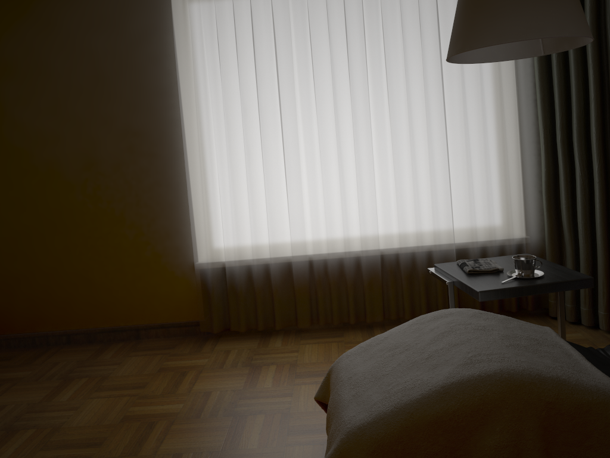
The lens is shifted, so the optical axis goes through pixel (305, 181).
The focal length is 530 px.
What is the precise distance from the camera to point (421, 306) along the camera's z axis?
325 centimetres

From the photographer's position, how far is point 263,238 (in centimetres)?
329

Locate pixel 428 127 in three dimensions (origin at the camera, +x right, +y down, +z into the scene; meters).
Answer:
(0.74, -0.32, 3.15)

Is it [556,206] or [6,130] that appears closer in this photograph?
[556,206]

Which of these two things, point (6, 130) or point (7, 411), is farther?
point (6, 130)

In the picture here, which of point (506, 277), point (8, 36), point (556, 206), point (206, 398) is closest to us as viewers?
point (506, 277)

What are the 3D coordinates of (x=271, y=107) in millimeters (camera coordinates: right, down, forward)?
(-206, -452, 3222)

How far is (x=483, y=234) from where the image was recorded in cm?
323

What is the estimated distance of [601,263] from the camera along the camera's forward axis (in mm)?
2848

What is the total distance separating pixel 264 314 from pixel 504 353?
6.50ft

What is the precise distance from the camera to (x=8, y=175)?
340cm

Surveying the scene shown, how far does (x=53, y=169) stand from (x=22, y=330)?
109 centimetres

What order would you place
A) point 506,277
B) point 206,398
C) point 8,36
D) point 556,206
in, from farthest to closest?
point 8,36
point 556,206
point 206,398
point 506,277

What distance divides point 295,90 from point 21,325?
2.37 meters

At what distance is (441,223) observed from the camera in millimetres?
3213

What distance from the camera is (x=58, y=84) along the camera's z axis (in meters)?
3.35

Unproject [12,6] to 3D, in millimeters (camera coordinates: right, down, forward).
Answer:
(-1849, -1106, 3323)

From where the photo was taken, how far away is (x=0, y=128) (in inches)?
133

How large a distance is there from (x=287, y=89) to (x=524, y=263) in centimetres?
167

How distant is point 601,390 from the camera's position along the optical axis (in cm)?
142

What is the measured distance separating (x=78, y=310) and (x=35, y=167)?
0.97m

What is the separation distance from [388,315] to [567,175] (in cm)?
134

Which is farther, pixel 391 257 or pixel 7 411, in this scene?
pixel 391 257
